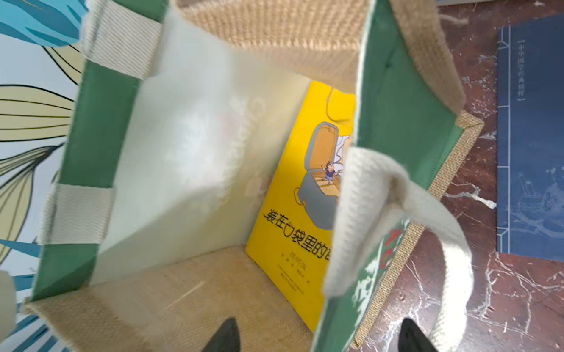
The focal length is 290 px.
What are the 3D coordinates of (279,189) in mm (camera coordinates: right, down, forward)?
(-1, 14, 335)

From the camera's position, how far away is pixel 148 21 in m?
0.19

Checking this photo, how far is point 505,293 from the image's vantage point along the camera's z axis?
227 millimetres

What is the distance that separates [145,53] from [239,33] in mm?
105

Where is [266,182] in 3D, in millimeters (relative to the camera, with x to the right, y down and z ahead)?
(-16, 6, 346)

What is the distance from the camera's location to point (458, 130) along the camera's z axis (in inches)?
9.90

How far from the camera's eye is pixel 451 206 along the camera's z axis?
25.6 centimetres

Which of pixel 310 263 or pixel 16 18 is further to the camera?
pixel 16 18

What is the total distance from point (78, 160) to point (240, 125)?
11.6 centimetres

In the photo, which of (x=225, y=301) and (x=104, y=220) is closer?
(x=104, y=220)

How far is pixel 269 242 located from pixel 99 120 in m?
0.20

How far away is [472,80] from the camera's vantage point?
0.817 ft

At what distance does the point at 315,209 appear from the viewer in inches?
11.75

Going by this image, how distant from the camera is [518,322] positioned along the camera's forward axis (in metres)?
0.22

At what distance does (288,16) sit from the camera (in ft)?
0.30

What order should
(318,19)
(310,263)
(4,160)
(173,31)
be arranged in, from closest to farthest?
(318,19) < (173,31) < (310,263) < (4,160)

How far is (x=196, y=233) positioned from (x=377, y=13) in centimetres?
26.3

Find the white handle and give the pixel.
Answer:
(444, 236)
